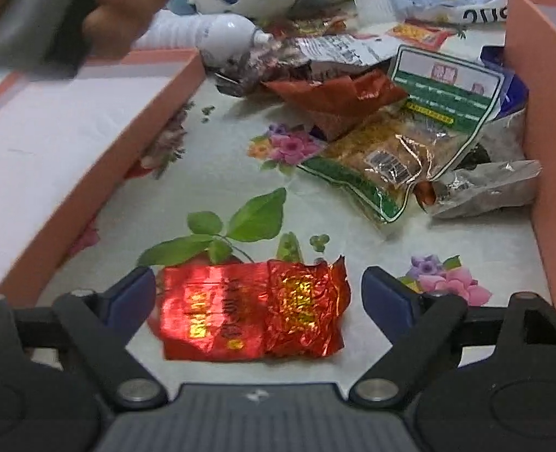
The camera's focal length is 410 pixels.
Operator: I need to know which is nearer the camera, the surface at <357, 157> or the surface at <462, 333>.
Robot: I'd say the surface at <462, 333>.
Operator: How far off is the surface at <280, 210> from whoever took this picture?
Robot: The camera is 27.7 centimetres from the surface at <280, 210>.
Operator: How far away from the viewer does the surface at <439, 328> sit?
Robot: Around 8.0 centimetres.
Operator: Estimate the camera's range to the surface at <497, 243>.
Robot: Roughly 23.0 centimetres from the viewpoint.
